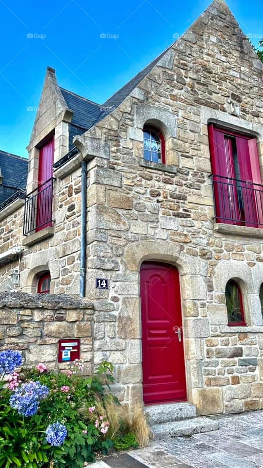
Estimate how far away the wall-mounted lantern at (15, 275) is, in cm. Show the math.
Opposite edges: (15, 268), (14, 284)
Physical size ≈ 31.1 cm
Size in the image = √((15 - 14)² + (284 - 268)²) = 16 px
Focal length ≈ 350 px
Depth = focal length × physical size / size in the image = 350 × 31.1 / 16 = 680.3 cm
